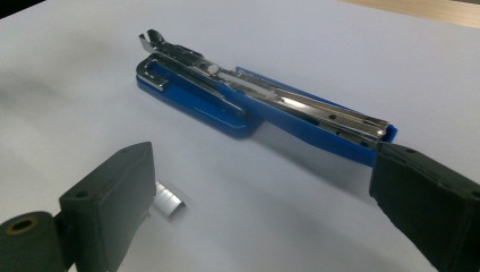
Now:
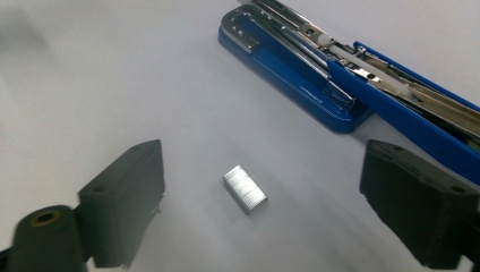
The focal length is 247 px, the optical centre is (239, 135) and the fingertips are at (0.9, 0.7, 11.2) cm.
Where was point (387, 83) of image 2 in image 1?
[259, 92]
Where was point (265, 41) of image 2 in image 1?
[172, 78]
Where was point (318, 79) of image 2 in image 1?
[215, 100]
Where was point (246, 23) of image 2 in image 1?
[156, 67]
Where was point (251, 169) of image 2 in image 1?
[168, 181]
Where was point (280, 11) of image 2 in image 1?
[179, 54]
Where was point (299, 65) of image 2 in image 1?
[199, 92]
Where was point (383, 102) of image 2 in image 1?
[259, 107]
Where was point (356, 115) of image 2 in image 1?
[248, 121]
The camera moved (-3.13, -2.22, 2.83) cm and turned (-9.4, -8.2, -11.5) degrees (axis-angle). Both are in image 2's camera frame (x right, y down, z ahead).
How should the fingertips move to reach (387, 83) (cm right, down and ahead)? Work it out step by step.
In image 1: (259, 92)
Lens distortion: small
Corrected for the turn = (259, 92) rotated by (9.4, 8.2, 11.5) degrees = (310, 56)
Shift in x = 310 − 387 = -77 px
Pixels from centre = 310 − 239 = 71 px
Depth = (focal length × move right − pixels from centre × move ahead) ÷ shift = (247 × (-3.13) − 71 × 2.83) ÷ (-77) = (-773.11 − 200.93) ÷ (-77) = -974.04 ÷ (-77) = 12.6 cm
Right of the camera = (x − centre x) × depth ÷ focal length = (387 − 239) × 12.6 ÷ 247 = 7.5 cm
Down from the camera = (y − centre y) × depth ÷ focal length = (83 − 135) × 12.6 ÷ 247 = -2.7 cm
From the fingertips = (right, down, depth) − fingertips = (7.5, -2.7, 12.6) − (0.9, 0.7, 11.2) = (6.6, -3.4, 1.4) cm
Would the fingertips close on that exact spot? no
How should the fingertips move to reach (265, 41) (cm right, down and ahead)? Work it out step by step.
In image 1: (172, 78)
Lens distortion: small
Corrected for the turn = (172, 78) rotated by (9.4, 8.2, 11.5) degrees = (223, 26)
Shift in x = 223 − 265 = -42 px
Pixels from centre = 223 − 239 = -16 px
Depth = (focal length × move right − pixels from centre × move ahead) ÷ shift = (247 × (-3.13) − (-16) × 2.83) ÷ (-42) = (-773.11 − (-45.28)) ÷ (-42) = -727.83 ÷ (-42) = 17.3 cm
Right of the camera = (x − centre x) × depth ÷ focal length = (265 − 239) × 17.3 ÷ 247 = 1.8 cm
Down from the camera = (y − centre y) × depth ÷ focal length = (41 − 135) × 17.3 ÷ 247 = -6.6 cm
From the fingertips = (right, down, depth) − fingertips = (1.8, -6.6, 17.3) − (0.9, 0.7, 11.2) = (0.9, -7.3, 6.1) cm
Would the fingertips close on that exact spot? no
